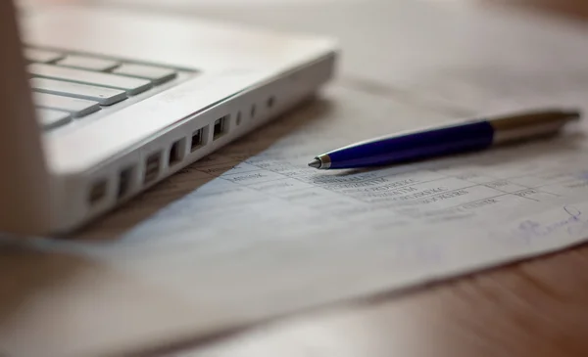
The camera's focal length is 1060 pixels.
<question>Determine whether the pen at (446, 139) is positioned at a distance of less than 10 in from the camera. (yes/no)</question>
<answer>no</answer>
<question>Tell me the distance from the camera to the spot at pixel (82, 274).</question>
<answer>approximately 13.0 in</answer>
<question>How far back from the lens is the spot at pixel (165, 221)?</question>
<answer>approximately 14.1 in</answer>
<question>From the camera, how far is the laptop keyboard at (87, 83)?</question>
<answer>approximately 15.7 in</answer>
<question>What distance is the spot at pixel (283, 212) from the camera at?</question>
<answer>approximately 14.6 in</answer>
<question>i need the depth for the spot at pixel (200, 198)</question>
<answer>approximately 14.9 in</answer>
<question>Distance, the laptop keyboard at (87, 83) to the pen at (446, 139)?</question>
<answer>approximately 5.8 in</answer>
